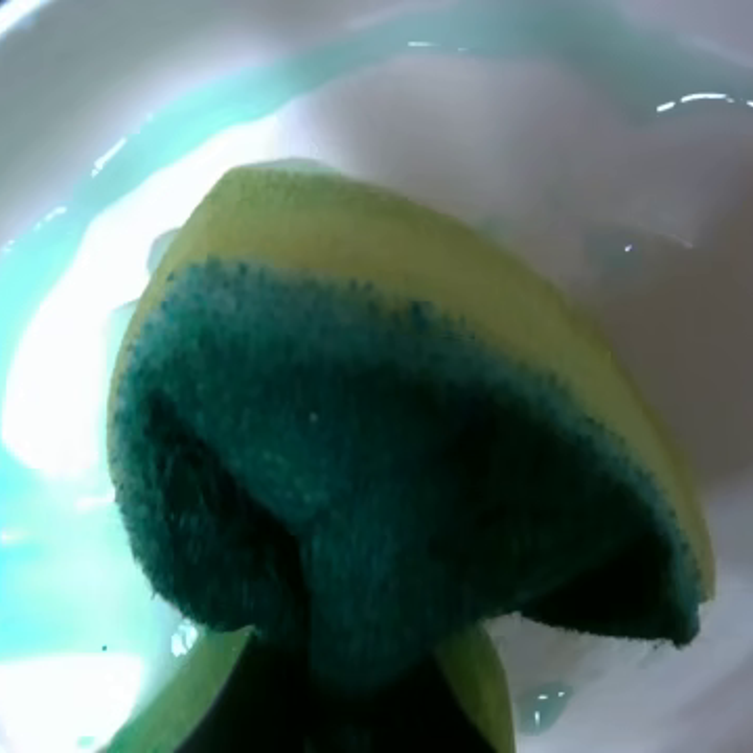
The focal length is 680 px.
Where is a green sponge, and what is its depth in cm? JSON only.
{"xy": [398, 471], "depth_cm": 6.5}
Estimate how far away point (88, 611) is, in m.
0.096
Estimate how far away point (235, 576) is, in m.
0.070
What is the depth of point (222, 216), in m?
0.066
